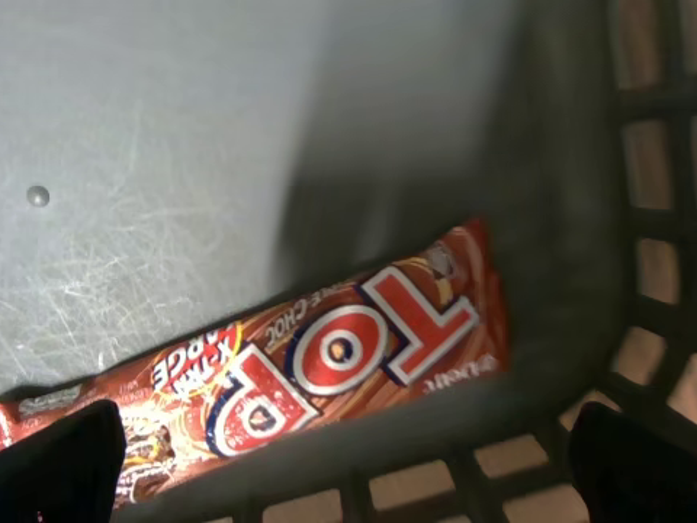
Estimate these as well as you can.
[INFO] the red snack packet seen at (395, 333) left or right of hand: right
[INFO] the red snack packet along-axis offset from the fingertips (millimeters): 58
